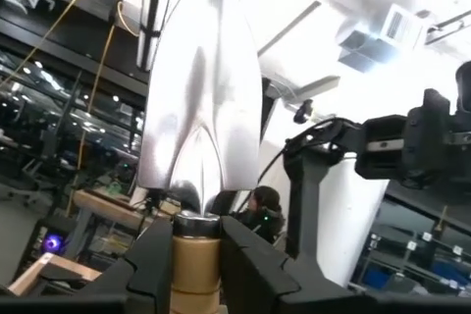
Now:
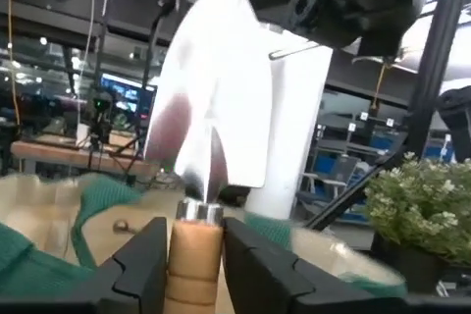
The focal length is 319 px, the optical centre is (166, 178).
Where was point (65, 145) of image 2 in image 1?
[121, 203]
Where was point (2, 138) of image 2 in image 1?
[58, 178]
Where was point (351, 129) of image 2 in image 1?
[411, 247]
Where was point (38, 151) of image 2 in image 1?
[96, 203]
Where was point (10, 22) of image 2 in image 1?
[97, 81]
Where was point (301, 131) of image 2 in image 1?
[353, 237]
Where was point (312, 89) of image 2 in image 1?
[370, 196]
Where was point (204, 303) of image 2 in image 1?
moved
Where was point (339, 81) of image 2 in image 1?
[400, 195]
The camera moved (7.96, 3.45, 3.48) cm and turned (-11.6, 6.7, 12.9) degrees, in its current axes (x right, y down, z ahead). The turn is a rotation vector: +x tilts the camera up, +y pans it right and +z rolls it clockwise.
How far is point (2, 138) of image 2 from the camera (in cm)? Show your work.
Match in image 1: (58, 178)
Lens distortion: small
With the camera's turn undone = (58, 178) rotated by (11.6, -6.7, -12.9) degrees = (8, 142)
Parallax in x = 8 - 2 = 6 px, too small to triangulate
Depth by eye ≈ 345.2 cm
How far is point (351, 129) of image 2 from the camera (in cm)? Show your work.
Match in image 1: (411, 247)
Lens distortion: small
With the camera's turn undone = (411, 247) rotated by (11.6, -6.7, -12.9) degrees = (357, 132)
Parallax in x = 357 - 351 = 6 px, too small to triangulate
Depth by eye ≈ 387.0 cm
